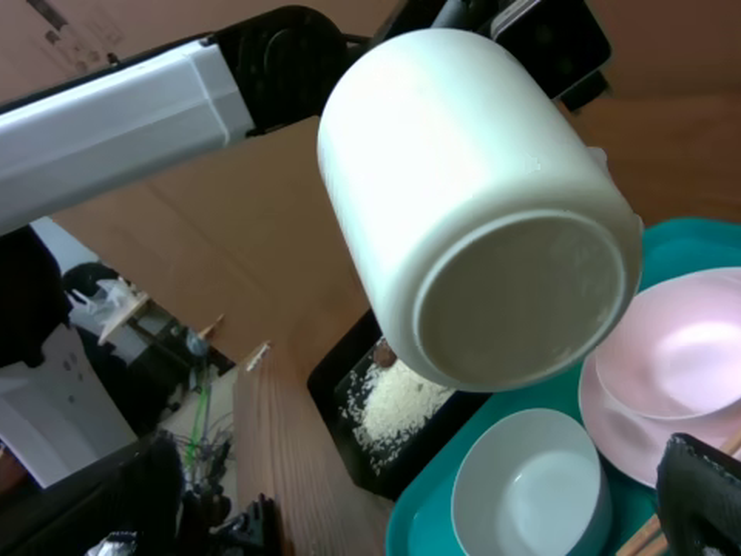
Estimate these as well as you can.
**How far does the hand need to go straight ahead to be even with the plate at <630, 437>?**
0.213 meters

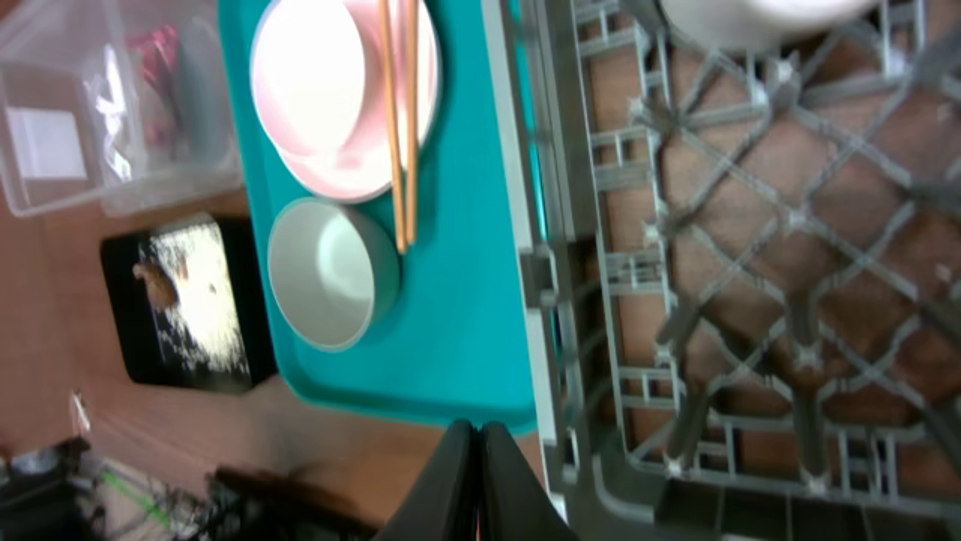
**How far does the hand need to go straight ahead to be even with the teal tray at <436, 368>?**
0.255 meters

